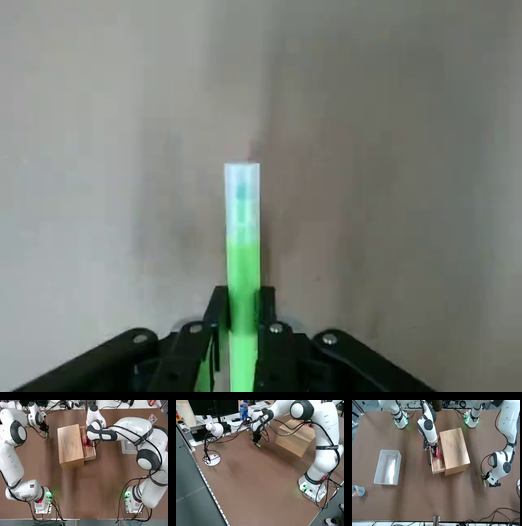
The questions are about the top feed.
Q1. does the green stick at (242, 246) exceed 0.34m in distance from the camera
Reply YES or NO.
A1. NO.

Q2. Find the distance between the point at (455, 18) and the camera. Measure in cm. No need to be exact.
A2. Around 18cm.

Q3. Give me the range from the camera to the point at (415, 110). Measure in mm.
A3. Around 183mm.

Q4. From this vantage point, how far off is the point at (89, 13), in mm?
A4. Around 174mm.

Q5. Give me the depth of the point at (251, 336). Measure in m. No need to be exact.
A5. Around 0.15m.

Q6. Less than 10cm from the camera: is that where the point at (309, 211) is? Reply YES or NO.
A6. NO.

